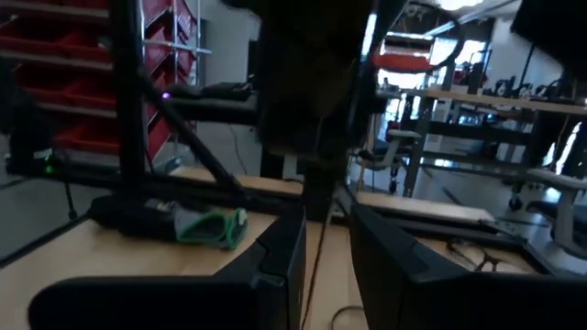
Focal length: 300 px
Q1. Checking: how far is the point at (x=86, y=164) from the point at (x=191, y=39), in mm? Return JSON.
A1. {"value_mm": 2371}

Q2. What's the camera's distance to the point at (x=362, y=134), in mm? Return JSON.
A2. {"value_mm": 210}

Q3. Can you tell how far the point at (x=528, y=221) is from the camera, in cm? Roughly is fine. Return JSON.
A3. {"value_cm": 215}

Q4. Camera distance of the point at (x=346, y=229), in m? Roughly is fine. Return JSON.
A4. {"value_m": 0.52}

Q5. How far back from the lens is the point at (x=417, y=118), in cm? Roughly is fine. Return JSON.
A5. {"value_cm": 215}

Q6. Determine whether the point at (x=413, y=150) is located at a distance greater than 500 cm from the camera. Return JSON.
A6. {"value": false}

